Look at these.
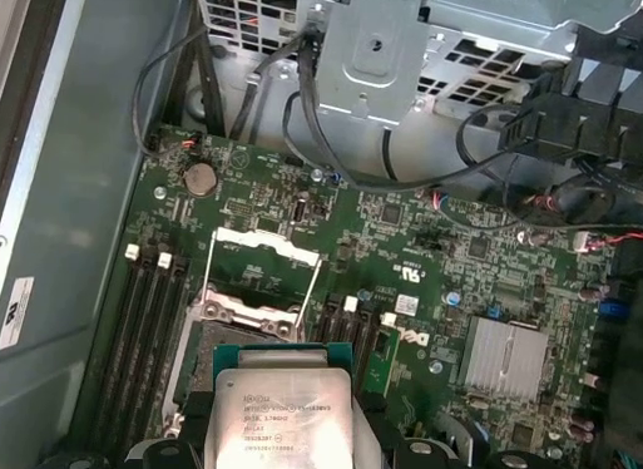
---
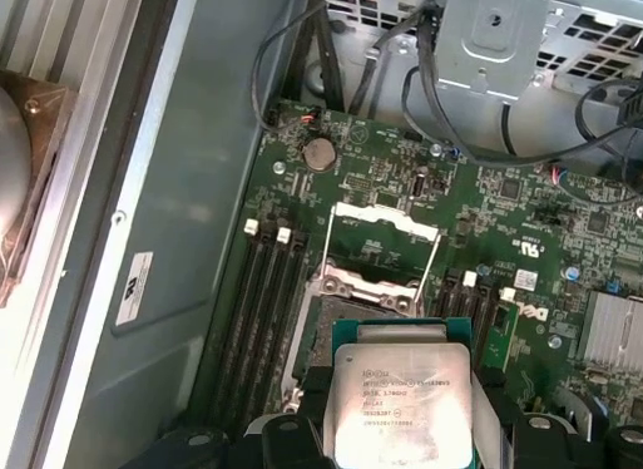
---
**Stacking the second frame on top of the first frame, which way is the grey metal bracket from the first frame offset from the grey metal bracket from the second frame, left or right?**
Left

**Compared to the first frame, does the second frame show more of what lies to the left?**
Yes

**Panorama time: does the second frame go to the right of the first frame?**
No

